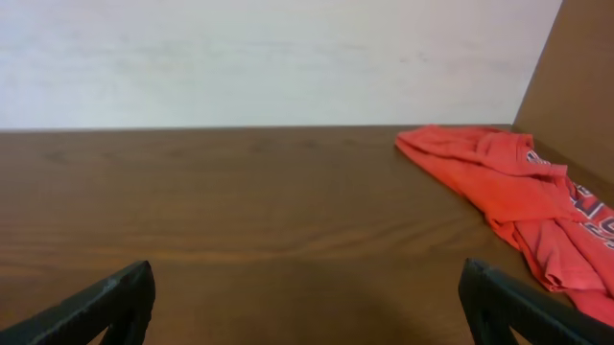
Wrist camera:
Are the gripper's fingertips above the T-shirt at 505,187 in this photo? No
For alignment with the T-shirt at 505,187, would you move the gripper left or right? Right
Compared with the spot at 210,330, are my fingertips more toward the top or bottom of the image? Top
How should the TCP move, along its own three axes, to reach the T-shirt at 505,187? Right 27.9 centimetres, down 12.9 centimetres and forward 31.5 centimetres
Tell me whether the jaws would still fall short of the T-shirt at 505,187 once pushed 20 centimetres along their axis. Yes
